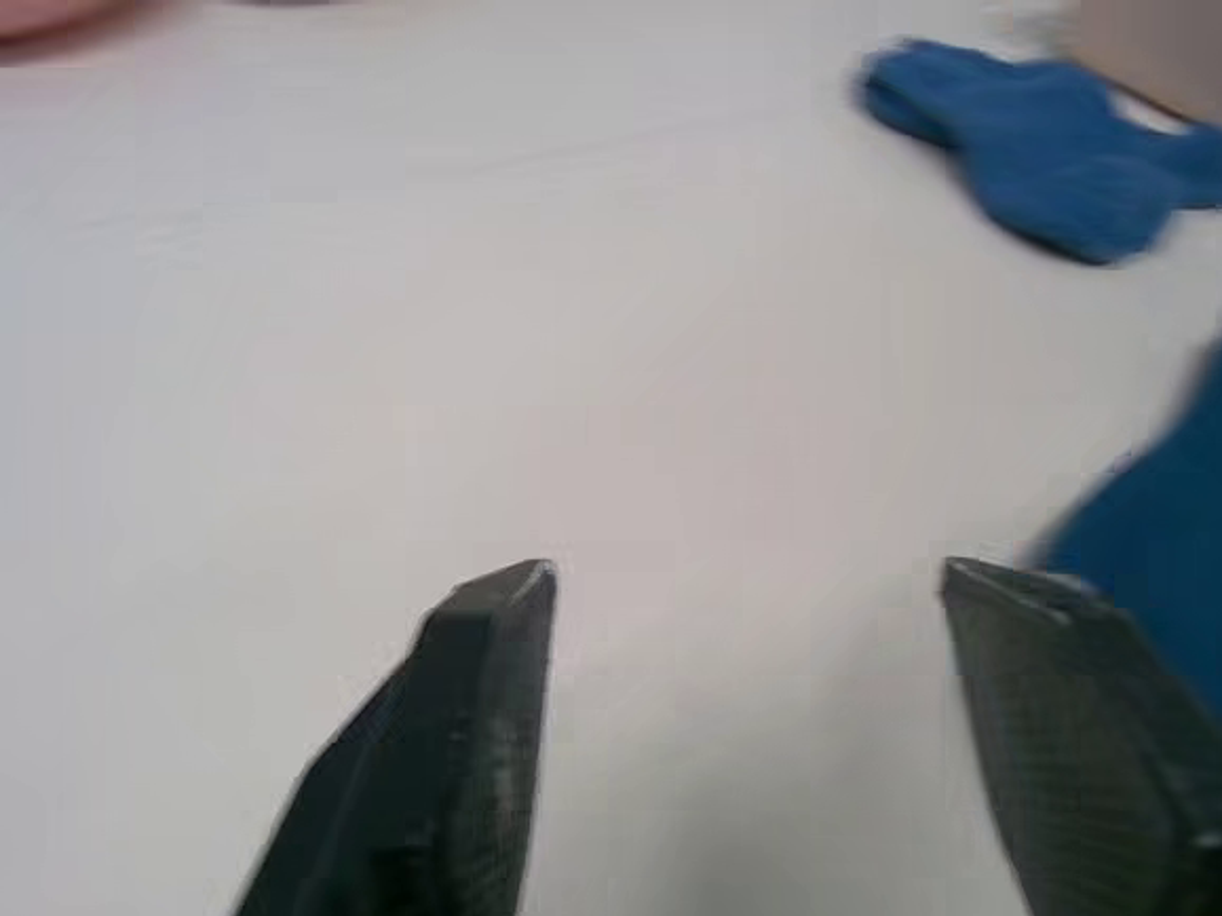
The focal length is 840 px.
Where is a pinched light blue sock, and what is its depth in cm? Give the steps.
Pixel: (1066, 174)
Edges: (868, 72), (1178, 206)
Size in the image = √((1178 − 868)² + (206 − 72)²) = 338 px
Real size ≈ 14.2 cm
Depth = focal length × real size / size in the image = 840 × 14.2 / 338 = 35.3 cm
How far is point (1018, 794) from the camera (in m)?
0.08
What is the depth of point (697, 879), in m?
0.09
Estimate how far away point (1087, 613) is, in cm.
7.4
